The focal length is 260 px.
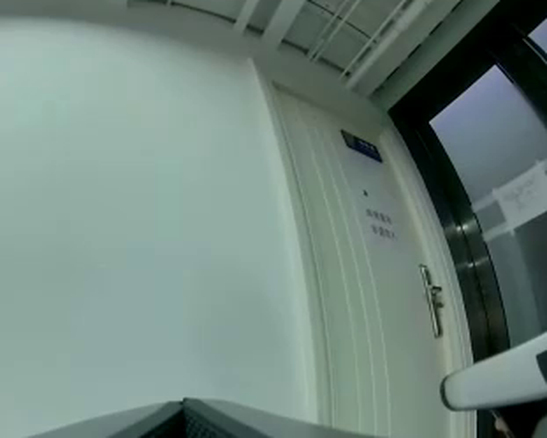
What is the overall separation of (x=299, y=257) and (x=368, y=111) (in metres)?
1.57

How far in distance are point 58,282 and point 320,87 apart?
1765 mm

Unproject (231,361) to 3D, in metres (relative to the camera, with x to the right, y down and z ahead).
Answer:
(-0.085, 0.334, 0.566)

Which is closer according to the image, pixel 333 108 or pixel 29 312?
pixel 29 312

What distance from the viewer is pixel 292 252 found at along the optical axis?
838 mm

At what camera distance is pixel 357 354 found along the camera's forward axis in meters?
0.86

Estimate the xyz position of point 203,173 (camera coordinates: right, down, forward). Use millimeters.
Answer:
(-207, -144, 796)

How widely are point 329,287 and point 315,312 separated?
151 mm

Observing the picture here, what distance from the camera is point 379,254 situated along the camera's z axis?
1190mm

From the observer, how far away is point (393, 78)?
2203 millimetres

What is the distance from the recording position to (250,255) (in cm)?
74.5

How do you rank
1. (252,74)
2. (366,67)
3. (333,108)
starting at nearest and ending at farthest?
(252,74), (333,108), (366,67)

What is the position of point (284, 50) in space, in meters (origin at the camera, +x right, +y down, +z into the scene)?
(0.123, -1.118, 1.727)

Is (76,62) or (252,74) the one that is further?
(252,74)

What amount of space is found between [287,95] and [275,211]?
0.81 meters

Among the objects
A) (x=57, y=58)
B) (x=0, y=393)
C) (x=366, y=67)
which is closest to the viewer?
(x=0, y=393)

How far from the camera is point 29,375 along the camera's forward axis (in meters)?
0.30

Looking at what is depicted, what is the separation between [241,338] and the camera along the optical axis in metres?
0.61

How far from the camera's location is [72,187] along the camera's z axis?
1.770ft

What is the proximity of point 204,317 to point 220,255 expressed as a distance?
0.572 ft

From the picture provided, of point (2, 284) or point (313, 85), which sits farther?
point (313, 85)

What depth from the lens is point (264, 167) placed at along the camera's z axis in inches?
38.17

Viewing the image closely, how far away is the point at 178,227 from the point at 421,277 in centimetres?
125.3
